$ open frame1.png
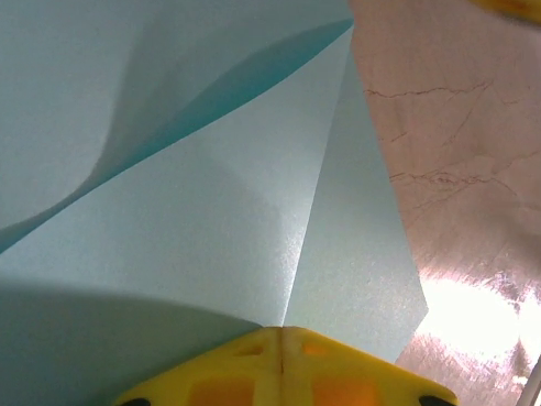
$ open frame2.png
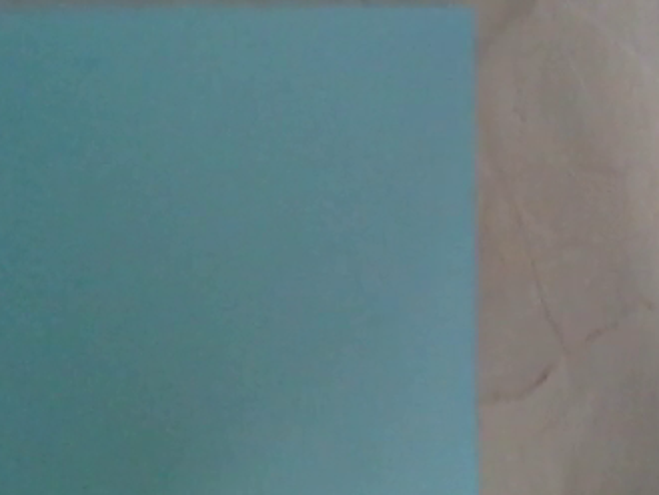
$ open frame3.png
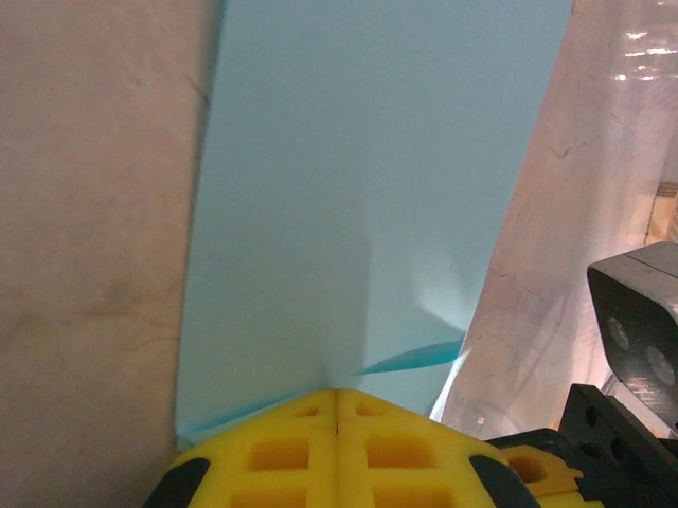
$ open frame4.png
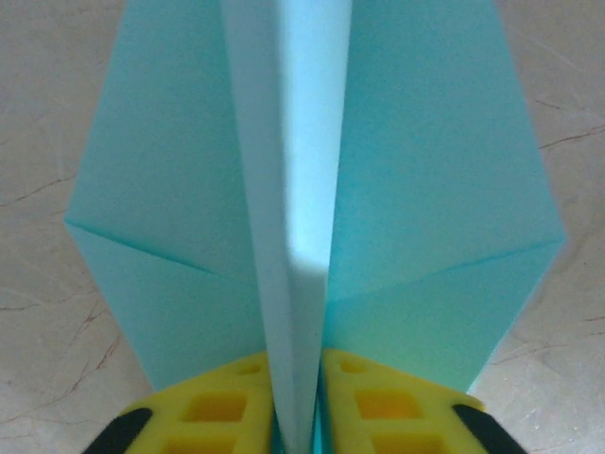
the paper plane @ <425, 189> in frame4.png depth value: 8.7 cm
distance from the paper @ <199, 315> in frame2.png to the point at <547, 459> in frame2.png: 10.9 cm
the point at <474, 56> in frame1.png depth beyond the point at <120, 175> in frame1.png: 8.0 cm
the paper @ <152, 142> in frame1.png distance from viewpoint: 7.4 cm
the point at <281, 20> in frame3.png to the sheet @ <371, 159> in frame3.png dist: 3.1 cm
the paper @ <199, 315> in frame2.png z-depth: 11.5 cm
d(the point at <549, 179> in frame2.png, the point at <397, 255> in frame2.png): 4.8 cm
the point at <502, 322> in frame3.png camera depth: 16.8 cm
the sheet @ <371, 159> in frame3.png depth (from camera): 8.4 cm
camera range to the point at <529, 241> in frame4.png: 9.2 cm
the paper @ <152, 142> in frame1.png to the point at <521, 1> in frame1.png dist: 6.3 cm
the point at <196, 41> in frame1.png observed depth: 7.7 cm
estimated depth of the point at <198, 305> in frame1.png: 8.2 cm
